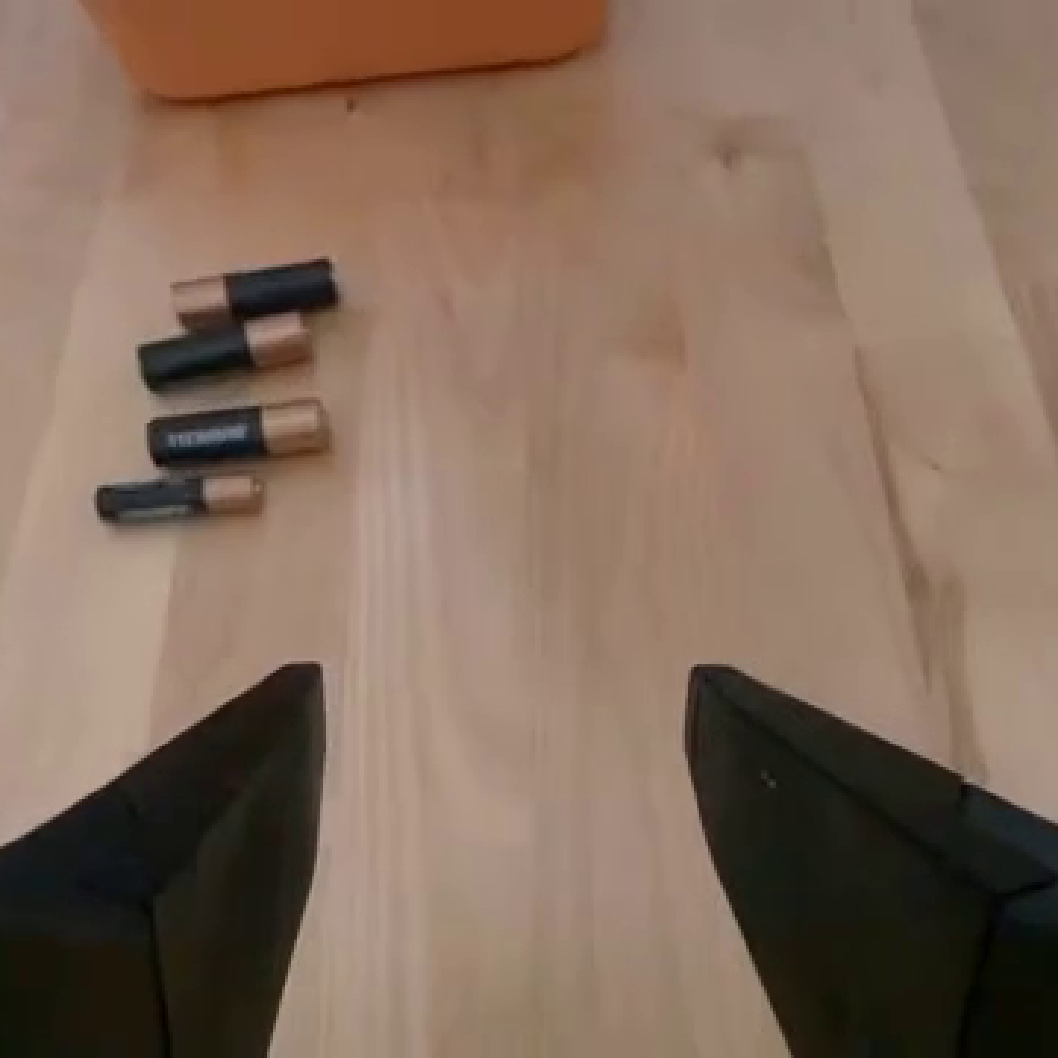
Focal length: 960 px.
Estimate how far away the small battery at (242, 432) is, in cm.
26.9
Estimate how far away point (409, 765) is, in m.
0.230
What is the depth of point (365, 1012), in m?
0.206
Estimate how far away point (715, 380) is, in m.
0.277
